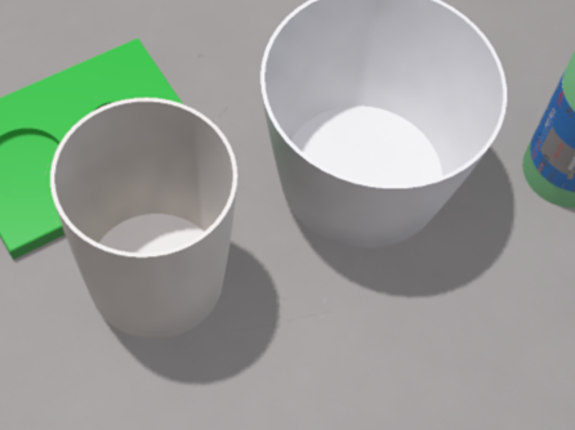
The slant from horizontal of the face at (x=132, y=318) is 86 degrees.
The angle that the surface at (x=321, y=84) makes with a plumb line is 10 degrees.
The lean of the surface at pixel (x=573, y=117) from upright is 0 degrees.
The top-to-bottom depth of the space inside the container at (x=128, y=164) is 8.5 cm.
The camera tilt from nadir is 29 degrees.
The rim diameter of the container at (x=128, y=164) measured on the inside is 6.8 cm.
